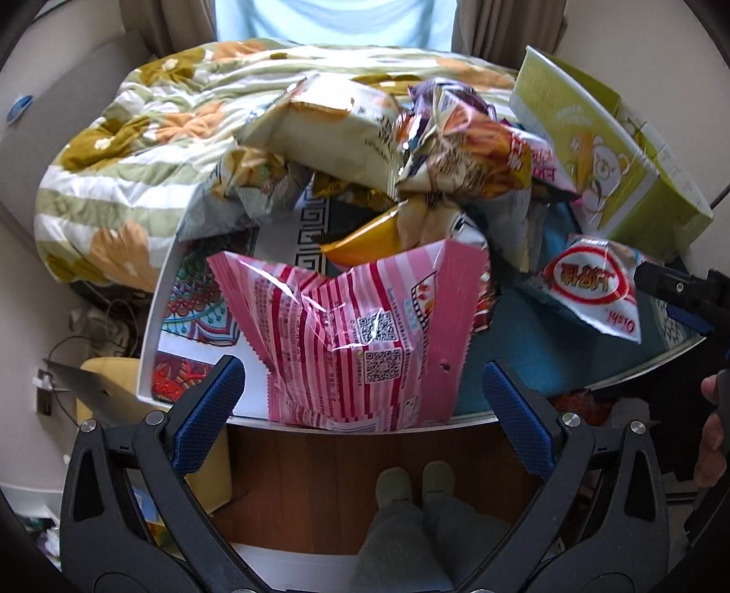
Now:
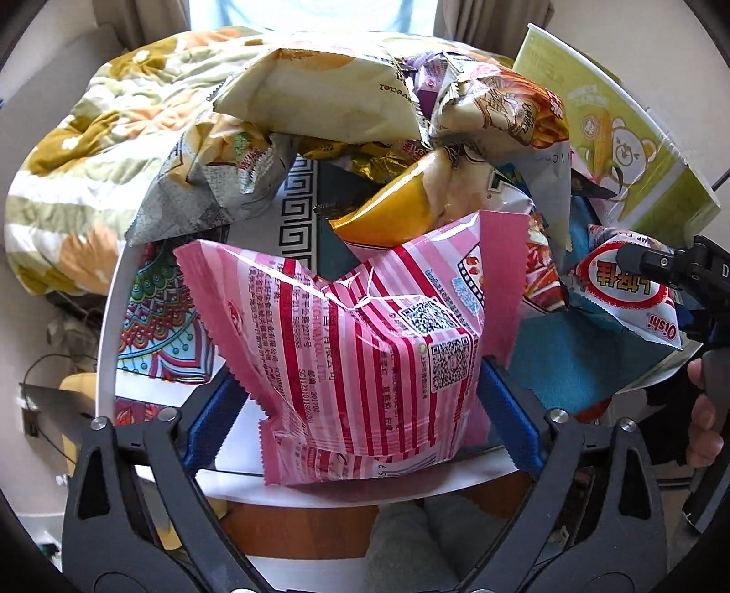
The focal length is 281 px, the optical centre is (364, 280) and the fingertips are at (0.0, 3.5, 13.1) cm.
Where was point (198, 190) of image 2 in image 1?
[233, 203]
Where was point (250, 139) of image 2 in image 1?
[271, 169]
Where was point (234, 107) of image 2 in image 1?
[256, 144]
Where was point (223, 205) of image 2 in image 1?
[251, 216]
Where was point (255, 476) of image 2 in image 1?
[262, 420]
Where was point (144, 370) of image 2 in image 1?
[184, 333]
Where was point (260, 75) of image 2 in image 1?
[275, 121]
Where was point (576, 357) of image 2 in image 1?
[543, 348]
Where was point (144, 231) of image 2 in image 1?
[191, 231]
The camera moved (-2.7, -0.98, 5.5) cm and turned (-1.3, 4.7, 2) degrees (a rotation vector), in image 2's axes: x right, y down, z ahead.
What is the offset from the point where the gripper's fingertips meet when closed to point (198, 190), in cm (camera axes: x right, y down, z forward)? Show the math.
In image 1: (233, 203)
Lens distortion: too large to triangulate
Depth by eye: about 13.9 cm
Right of the camera: about -9.8 cm
Down from the camera: about -5.3 cm
From the fingertips = (right, down, depth) - fingertips = (-9.8, -5.3, 13.9) - (0.0, 3.5, 13.1) = (-9.8, -8.8, 0.8) cm
Would closing now pinch that exact spot? no
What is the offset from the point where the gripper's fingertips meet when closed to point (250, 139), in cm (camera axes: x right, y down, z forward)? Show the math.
In image 1: (271, 169)
Lens distortion: too large to triangulate
Depth by eye: about 13.0 cm
Right of the camera: about -6.2 cm
Down from the camera: about -7.6 cm
From the fingertips = (right, down, depth) - fingertips = (-6.2, -7.6, 13.0) - (0.0, 3.5, 13.1) = (-6.2, -11.1, -0.1) cm
Would closing now pinch that exact spot? no
